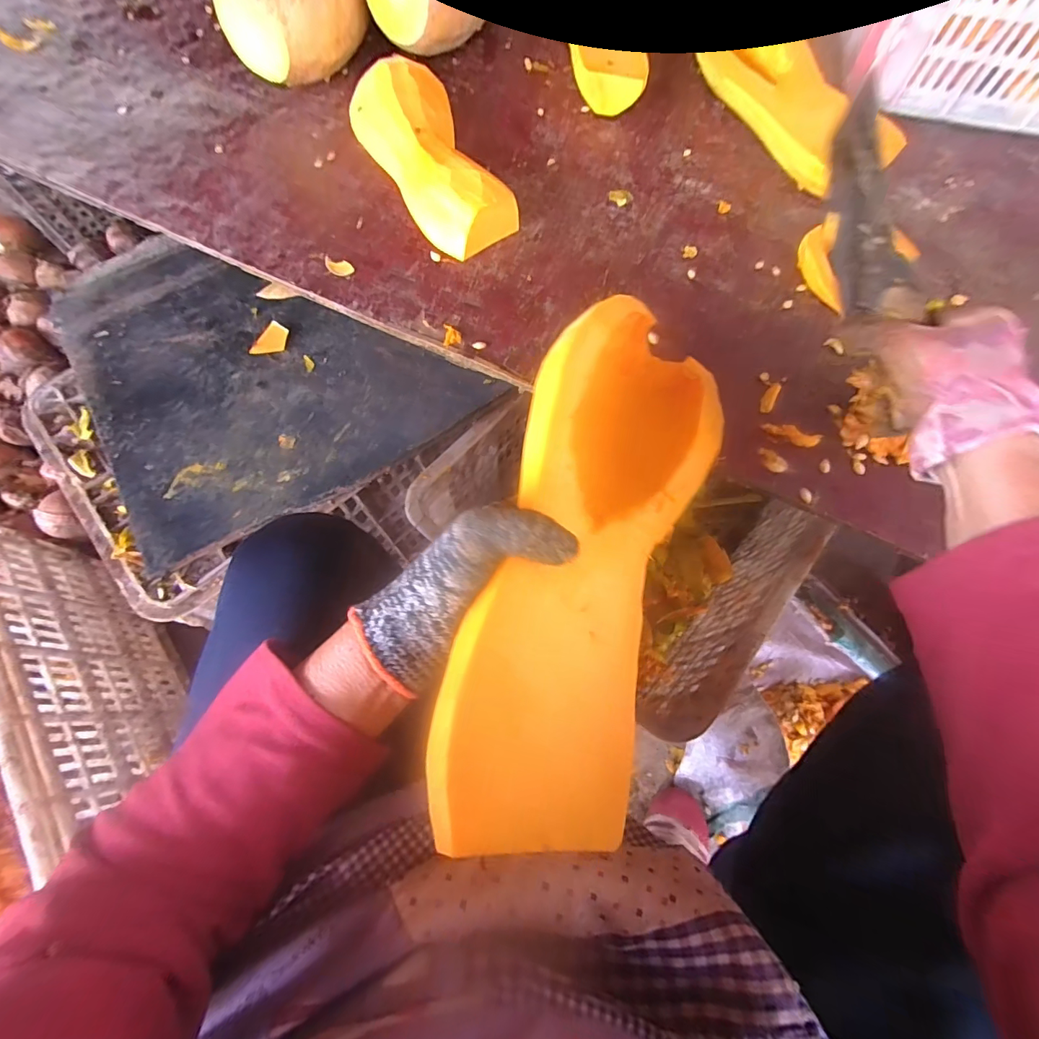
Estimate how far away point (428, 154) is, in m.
0.489
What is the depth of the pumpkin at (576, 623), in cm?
27.5
